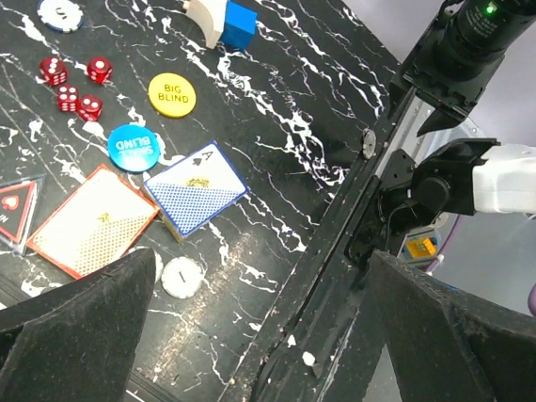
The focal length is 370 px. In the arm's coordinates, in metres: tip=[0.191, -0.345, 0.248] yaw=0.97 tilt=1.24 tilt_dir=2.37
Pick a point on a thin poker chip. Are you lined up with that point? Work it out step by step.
Thin poker chip: at (61, 14)
Going straight down, the gripper lands at: (150, 302)
Gap right in the picture ≈ -0.120 m
Gap up in the picture ≈ 0.272 m
Picture right, in the arm's axes = (cos(yaw), sin(yaw)) = (cos(0.97), sin(0.97)) = (0.565, 0.825)
Picture up, in the arm's axes = (-sin(yaw), cos(yaw)) = (-0.825, 0.565)
Move = gap right × picture right + gap up × picture up = -0.120 × (0.565, 0.825) + 0.272 × (-0.825, 0.565) = (-0.292, 0.055) m
Target = tip + move = (0.191, -0.345) + (-0.292, 0.055) = (-0.101, -0.290) m
Length of the move = √((-0.292)² + 0.055²) = 0.297 m
Lined up (within 0.02 m)? 0.297 ≥ 0.02, so no
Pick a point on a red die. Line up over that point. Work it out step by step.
Red die: at (53, 70)
Going straight down, the gripper lands at: (150, 302)
Gap right in the picture ≈ -0.114 m
Gap up in the picture ≈ 0.198 m
Picture right, in the arm's axes = (cos(yaw), sin(yaw)) = (cos(0.97), sin(0.97)) = (0.565, 0.825)
Picture up, in the arm's axes = (-sin(yaw), cos(yaw)) = (-0.825, 0.565)
Move = gap right × picture right + gap up × picture up = -0.114 × (0.565, 0.825) + 0.198 × (-0.825, 0.565) = (-0.228, 0.018) m
Target = tip + move = (0.191, -0.345) + (-0.228, 0.018) = (-0.037, -0.327) m
Length of the move = √((-0.228)² + 0.018²) = 0.229 m
Lined up before moving (within 0.02 m)? 0.229 ≥ 0.02, so no
